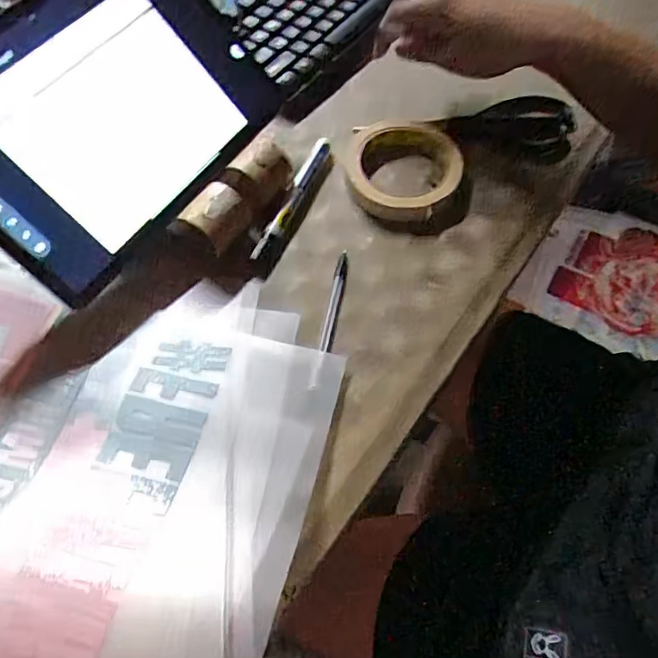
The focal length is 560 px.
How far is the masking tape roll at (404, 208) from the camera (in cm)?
47.5
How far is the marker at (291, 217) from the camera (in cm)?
46.1
